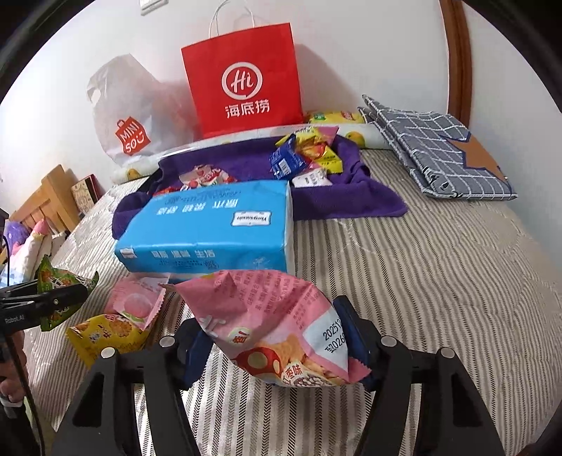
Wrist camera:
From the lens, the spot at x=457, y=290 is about 14 centimetres away.
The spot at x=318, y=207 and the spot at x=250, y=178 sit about 14 centimetres from each other.
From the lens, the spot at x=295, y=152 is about 28 centimetres away.
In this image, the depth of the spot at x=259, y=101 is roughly 37 centimetres.
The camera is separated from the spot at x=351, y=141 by 33 centimetres.
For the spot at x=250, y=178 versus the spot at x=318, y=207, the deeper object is the spot at x=250, y=178.
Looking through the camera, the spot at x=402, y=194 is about 25 centimetres away.
